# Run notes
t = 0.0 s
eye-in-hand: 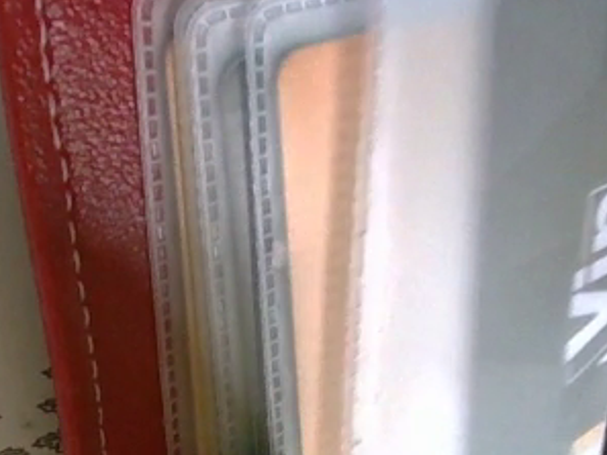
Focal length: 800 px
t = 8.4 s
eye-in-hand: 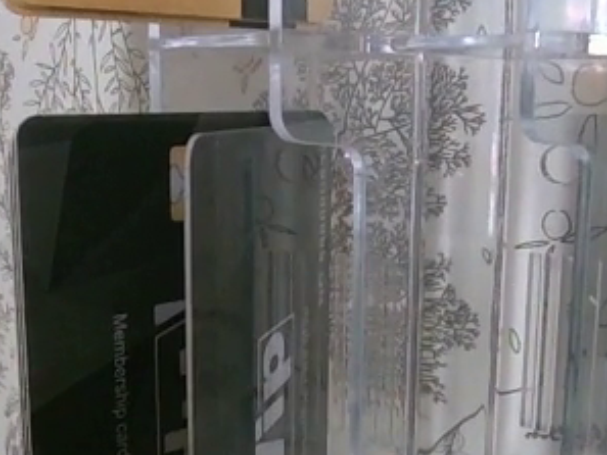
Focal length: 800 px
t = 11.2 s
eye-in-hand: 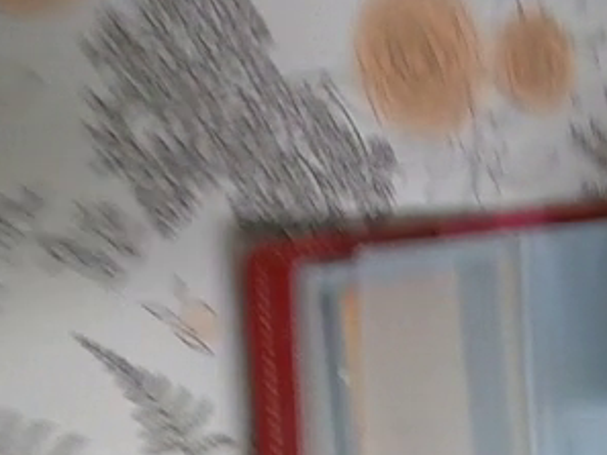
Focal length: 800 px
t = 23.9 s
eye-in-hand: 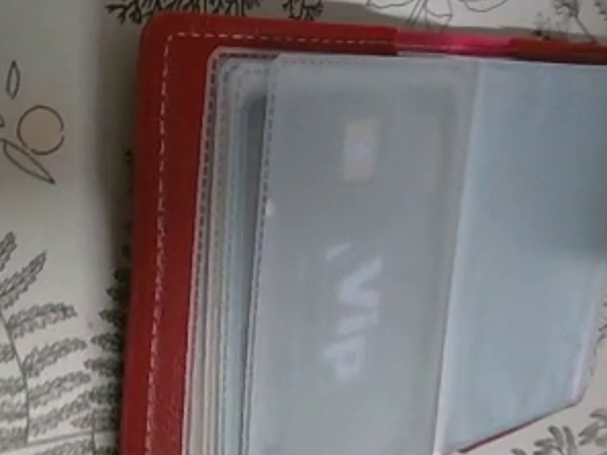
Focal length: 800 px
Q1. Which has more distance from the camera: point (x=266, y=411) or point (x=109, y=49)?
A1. point (x=266, y=411)

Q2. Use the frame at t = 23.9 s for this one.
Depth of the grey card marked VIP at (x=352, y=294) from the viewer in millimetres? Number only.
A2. 155

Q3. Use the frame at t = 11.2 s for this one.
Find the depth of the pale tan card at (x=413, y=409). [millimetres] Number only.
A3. 199

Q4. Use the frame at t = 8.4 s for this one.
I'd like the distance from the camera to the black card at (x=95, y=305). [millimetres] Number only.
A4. 111

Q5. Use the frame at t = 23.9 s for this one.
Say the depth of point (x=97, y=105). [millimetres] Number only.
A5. 121

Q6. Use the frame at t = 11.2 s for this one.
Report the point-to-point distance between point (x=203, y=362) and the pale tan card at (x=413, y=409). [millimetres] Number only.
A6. 55

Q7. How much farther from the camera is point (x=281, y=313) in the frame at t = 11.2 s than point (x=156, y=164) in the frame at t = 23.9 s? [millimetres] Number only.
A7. 61

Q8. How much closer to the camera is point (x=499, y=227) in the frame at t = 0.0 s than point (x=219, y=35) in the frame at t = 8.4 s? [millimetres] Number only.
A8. 25

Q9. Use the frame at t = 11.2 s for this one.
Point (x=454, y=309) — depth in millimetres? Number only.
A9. 206

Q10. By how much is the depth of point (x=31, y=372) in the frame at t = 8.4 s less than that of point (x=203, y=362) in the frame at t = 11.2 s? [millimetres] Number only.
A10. 74

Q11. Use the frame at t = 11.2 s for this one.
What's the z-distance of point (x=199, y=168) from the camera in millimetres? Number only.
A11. 181

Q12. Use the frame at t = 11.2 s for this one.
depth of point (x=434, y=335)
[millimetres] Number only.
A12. 202

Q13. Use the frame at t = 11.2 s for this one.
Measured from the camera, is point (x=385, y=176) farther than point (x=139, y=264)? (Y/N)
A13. Y

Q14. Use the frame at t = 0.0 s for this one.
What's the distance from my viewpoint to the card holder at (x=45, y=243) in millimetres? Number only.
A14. 70

